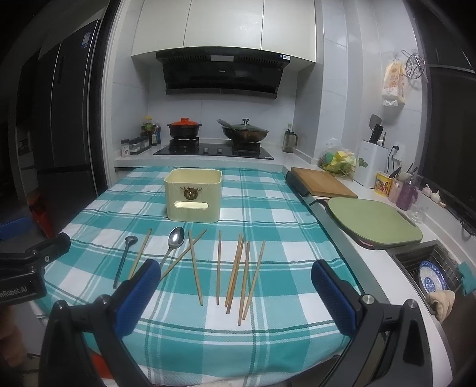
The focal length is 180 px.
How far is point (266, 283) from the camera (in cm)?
34.4
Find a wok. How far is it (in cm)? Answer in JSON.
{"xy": [243, 132], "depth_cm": 106.4}
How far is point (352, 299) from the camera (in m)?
0.06
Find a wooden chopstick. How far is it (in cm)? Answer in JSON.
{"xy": [248, 302], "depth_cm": 29.8}
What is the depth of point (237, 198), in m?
0.68
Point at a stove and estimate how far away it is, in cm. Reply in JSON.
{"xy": [177, 147], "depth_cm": 115.0}
